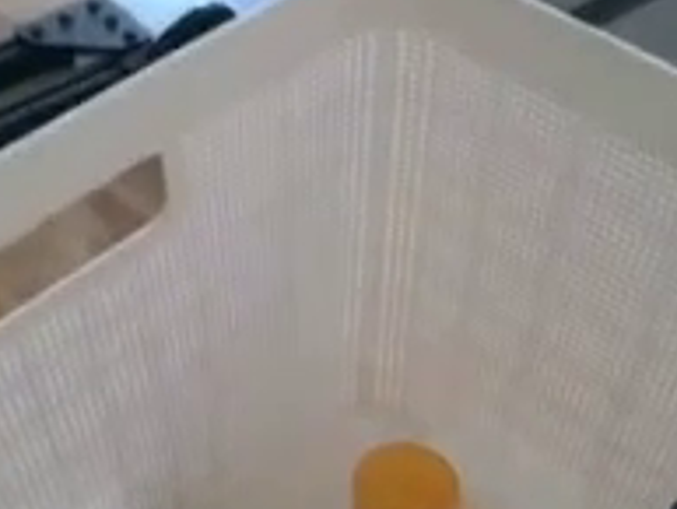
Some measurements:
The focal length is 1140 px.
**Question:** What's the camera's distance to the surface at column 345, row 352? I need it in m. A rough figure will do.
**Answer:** 0.48

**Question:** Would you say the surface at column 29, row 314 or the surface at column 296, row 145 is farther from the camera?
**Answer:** surface at column 296, row 145

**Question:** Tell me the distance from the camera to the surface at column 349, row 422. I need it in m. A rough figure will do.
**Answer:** 0.49

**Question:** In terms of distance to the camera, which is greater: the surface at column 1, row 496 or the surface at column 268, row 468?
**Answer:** surface at column 268, row 468

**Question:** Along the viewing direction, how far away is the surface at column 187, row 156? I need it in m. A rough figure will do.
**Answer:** 0.35

